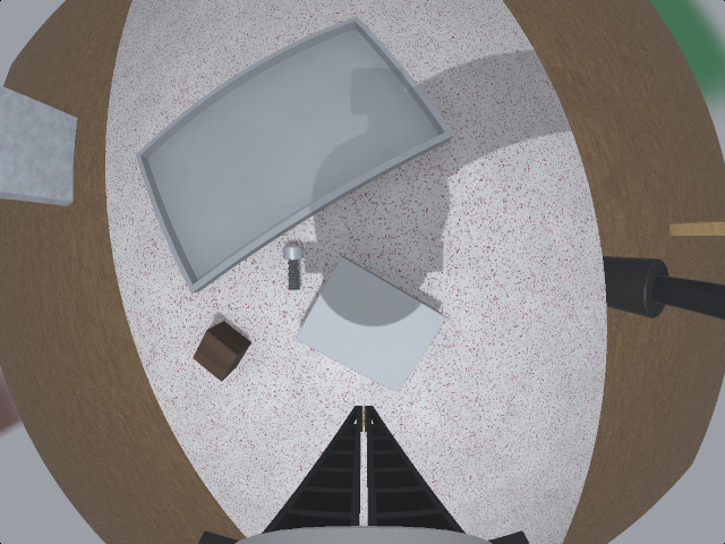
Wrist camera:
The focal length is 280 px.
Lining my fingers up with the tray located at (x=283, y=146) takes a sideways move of 7.9 cm to the left.
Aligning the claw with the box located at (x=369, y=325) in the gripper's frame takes 0.5 cm to the right and 1.9 cm up.
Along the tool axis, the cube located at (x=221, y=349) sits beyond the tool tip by 9.1 cm.
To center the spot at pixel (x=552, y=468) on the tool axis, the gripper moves 29.3 cm to the right and 24.2 cm down.
